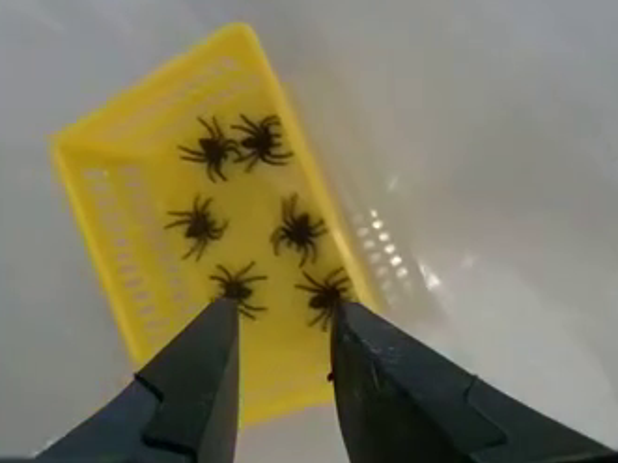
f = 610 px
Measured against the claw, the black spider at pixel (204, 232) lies left.
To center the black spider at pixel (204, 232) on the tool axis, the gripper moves 2.9 cm to the left and 5.4 cm down.
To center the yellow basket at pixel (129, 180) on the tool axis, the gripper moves 6.7 cm to the left and 2.9 cm down.
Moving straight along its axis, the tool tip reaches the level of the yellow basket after 20.5 cm.
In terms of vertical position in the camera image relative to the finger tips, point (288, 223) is further up.
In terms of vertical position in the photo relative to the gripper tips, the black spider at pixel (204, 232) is further up.
